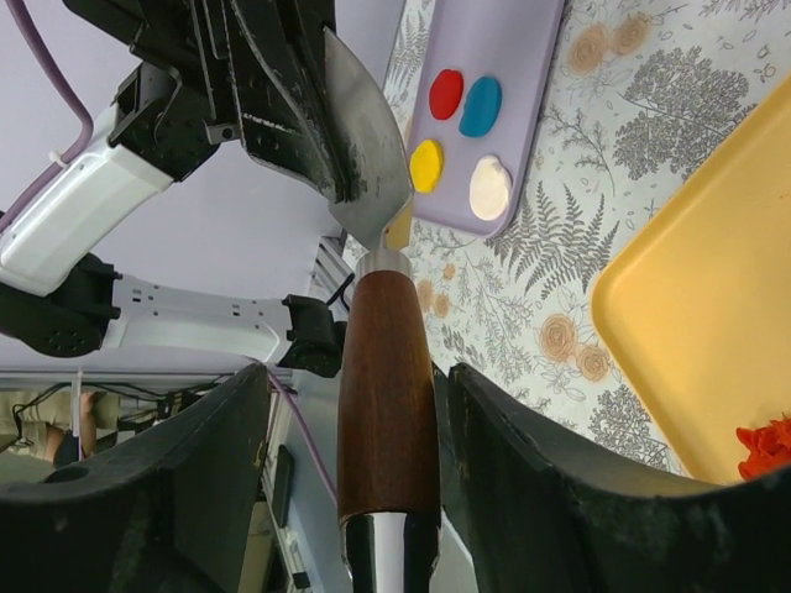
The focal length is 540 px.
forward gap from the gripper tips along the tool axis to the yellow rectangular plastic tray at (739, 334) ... 10.5 centimetres.
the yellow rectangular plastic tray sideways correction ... Right: 22.4 centimetres.
